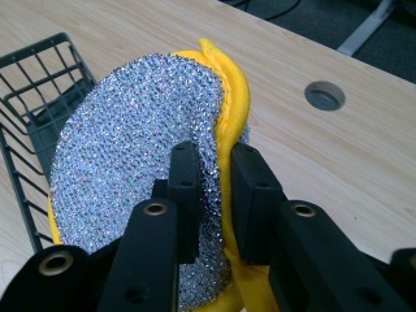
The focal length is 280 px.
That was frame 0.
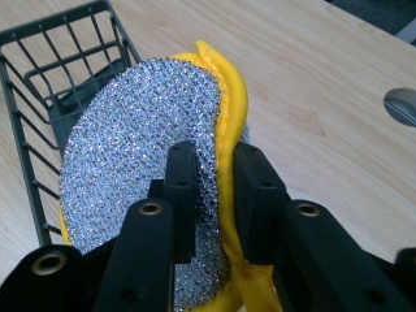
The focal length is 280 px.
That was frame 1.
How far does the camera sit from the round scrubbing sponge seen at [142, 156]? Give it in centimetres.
~10.6 centimeters
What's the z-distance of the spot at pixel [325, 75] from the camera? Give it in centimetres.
~32.1 centimeters
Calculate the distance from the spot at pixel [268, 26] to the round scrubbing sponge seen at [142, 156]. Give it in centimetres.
~31.0 centimeters
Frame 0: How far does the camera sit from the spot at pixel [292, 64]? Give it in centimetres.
~39.3 centimeters
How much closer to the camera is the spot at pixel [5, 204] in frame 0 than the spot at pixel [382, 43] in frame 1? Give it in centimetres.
5.7 centimeters
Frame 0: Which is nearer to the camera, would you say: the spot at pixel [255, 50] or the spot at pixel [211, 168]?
The spot at pixel [211, 168]
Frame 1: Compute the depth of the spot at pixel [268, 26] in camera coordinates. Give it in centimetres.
~35.3 centimeters
